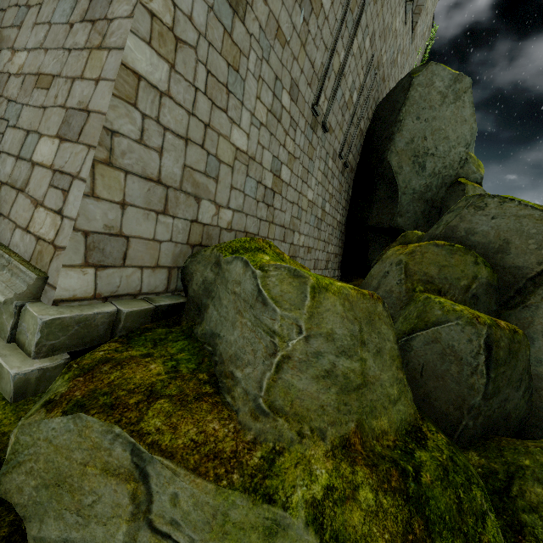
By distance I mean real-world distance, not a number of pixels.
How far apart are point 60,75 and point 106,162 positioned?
1.48m

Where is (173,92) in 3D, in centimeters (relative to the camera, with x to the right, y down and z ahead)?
(-123, -224, 340)

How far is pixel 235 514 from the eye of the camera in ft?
4.78

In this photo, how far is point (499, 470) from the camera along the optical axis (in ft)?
8.08

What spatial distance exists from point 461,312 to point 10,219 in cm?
526

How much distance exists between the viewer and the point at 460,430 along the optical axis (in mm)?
2762

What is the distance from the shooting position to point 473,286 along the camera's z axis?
386cm

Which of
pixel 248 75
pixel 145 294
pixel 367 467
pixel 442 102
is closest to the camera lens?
pixel 367 467

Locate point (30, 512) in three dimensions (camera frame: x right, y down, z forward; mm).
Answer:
(-1401, 1406, 1581)

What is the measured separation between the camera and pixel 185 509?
1.48 m

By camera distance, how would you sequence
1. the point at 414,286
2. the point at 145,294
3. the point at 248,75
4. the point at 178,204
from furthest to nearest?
the point at 248,75 > the point at 414,286 > the point at 178,204 > the point at 145,294

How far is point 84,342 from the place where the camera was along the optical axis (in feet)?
9.19

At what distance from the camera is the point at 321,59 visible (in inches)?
267

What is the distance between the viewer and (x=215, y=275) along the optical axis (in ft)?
11.0

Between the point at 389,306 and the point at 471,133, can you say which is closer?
the point at 389,306

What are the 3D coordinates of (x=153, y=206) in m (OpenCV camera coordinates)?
(-1.49, -0.82, 3.41)

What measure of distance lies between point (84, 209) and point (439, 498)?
378 centimetres

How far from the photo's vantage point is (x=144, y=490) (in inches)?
60.7

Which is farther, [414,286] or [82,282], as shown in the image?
[414,286]

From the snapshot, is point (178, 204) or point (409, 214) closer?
point (178, 204)

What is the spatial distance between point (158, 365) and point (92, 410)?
65 centimetres

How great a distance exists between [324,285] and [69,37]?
4254 millimetres

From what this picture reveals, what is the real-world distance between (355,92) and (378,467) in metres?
11.0
